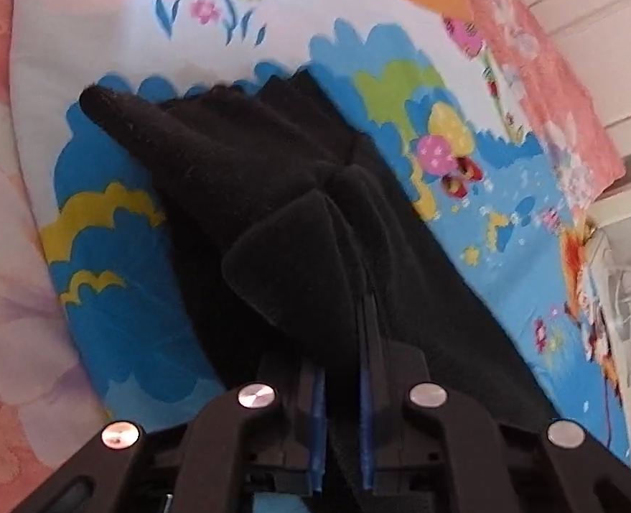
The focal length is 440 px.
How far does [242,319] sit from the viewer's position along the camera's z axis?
170 millimetres

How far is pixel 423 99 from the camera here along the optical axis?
34.8 cm

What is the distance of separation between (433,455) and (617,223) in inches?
38.53

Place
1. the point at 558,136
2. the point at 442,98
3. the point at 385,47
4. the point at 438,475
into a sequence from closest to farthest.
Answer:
1. the point at 438,475
2. the point at 385,47
3. the point at 442,98
4. the point at 558,136

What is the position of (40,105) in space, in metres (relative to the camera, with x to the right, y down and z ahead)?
(-0.114, -0.057, 0.149)

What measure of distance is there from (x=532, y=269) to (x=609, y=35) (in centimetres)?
63.6

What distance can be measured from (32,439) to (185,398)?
6.3 centimetres

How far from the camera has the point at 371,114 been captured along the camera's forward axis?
0.297 metres

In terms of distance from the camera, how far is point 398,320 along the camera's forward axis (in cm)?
18.6

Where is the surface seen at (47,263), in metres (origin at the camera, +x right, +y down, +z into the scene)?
(-0.099, 0.005, 0.143)

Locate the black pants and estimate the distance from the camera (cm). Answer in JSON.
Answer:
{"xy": [276, 189], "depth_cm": 14.6}

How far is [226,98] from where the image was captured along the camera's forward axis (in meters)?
0.190

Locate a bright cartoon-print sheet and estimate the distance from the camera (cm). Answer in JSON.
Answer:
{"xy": [118, 174], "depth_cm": 16.8}

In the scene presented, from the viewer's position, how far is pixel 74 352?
14.2 centimetres

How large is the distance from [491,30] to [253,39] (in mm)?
484

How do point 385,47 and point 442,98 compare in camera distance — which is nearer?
point 385,47

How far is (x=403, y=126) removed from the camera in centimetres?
32.1

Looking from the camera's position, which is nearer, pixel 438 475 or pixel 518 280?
pixel 438 475

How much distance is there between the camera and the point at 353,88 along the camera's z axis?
289 mm
